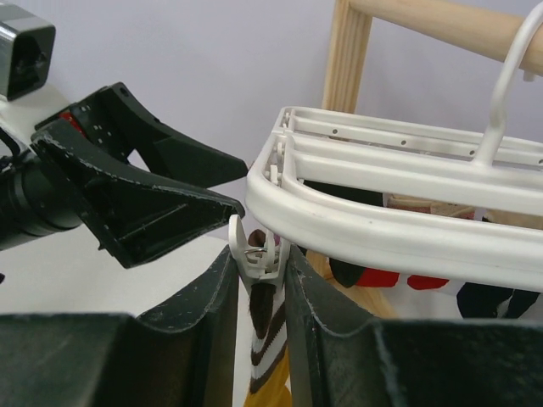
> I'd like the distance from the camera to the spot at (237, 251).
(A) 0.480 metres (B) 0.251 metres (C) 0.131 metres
C
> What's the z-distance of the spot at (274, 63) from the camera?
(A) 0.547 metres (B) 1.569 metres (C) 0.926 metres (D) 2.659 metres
A
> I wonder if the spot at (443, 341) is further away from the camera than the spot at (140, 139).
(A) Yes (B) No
B
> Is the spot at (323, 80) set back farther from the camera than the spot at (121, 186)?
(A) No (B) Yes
B
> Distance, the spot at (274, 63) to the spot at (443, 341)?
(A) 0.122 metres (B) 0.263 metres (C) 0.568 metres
C
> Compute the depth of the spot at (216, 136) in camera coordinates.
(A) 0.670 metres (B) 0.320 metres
A
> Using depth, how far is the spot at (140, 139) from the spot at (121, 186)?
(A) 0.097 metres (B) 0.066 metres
B
